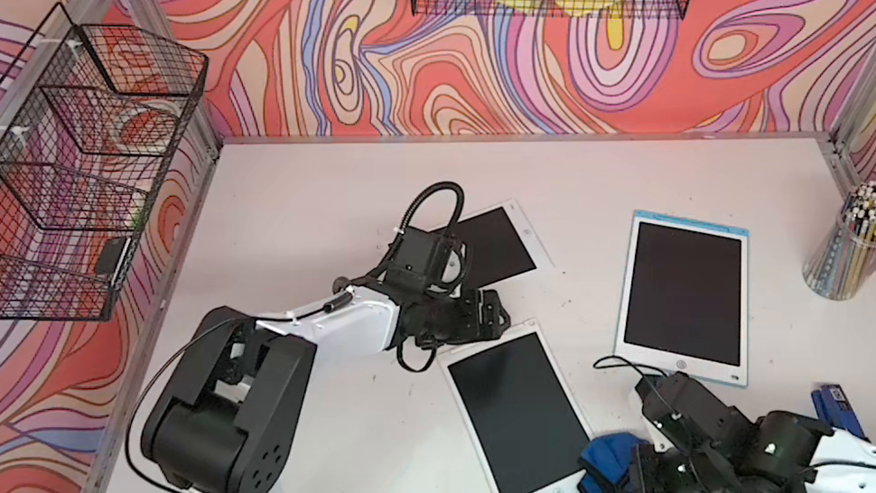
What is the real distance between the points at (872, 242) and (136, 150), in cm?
97.5
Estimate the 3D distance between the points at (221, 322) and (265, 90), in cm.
76.0
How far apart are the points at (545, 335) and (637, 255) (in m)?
0.21
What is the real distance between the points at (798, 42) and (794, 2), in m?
0.09
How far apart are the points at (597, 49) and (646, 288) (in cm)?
41.5
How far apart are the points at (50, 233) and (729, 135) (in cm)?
109.7
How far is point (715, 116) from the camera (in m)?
1.25
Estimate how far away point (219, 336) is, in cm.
50.5
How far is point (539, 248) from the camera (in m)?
1.07
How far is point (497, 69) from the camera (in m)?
1.16
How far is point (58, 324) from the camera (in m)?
0.84
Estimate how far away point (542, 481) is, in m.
0.84
